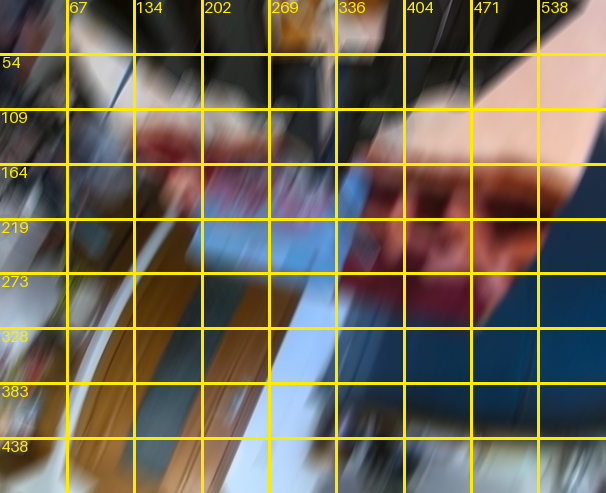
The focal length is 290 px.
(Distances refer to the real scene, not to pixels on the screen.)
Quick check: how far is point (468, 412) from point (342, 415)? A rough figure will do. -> My estimate is 34 inches.
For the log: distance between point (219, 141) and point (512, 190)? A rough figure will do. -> roughly 12 inches
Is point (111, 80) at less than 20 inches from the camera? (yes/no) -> yes
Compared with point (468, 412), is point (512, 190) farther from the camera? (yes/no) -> no
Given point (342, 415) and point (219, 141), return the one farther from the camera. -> Point (342, 415), I'd say.
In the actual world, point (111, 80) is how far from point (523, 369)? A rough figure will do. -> About 35 inches apart.
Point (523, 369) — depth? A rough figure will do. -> The depth is 18 inches.
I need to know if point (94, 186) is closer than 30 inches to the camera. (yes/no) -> yes
